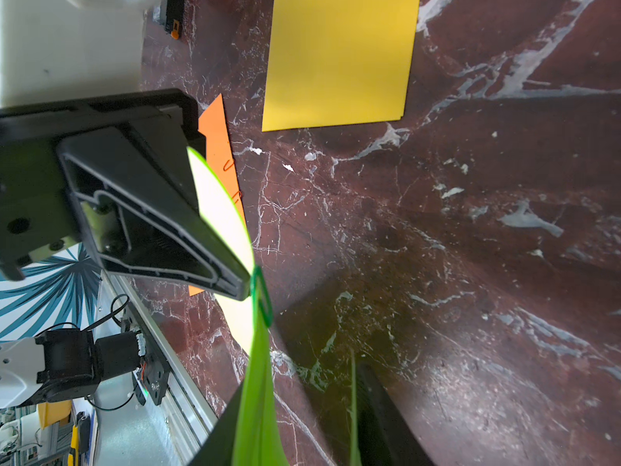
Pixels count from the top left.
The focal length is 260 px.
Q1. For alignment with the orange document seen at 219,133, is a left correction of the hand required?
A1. yes

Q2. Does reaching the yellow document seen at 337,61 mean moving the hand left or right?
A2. right

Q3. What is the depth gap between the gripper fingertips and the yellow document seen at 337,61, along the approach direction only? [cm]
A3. about 18.7 centimetres

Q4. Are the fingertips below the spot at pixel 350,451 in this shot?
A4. no

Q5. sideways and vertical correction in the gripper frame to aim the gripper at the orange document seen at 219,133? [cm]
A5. 11.0 centimetres left, 4.2 centimetres up

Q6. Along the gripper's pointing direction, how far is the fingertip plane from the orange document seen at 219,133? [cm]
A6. about 27.4 centimetres

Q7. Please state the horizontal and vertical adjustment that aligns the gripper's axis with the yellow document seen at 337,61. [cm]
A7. 2.3 centimetres right, 10.7 centimetres up

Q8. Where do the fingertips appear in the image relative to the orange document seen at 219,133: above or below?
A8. below

